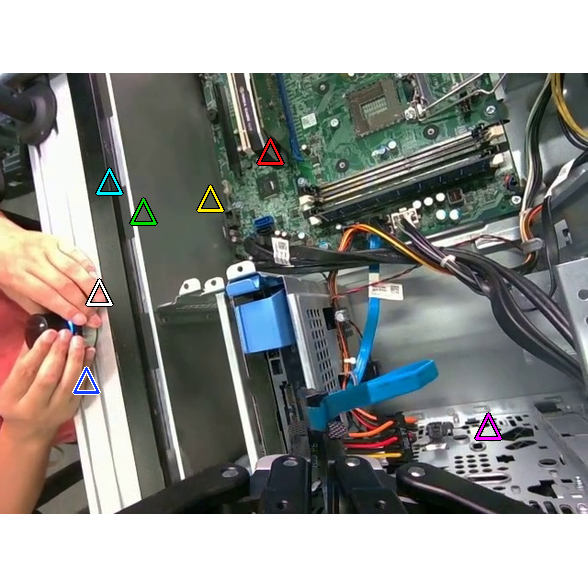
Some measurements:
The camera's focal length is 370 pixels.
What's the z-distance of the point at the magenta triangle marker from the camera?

0.267 metres

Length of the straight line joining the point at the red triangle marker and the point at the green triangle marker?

0.113 metres

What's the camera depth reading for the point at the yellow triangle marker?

0.336 metres

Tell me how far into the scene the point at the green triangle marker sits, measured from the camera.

0.227 metres

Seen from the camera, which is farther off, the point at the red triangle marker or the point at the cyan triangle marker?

the point at the red triangle marker

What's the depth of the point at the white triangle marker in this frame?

0.444 metres

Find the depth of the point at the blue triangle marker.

0.452 metres

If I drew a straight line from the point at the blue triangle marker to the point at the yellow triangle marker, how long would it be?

0.292 metres

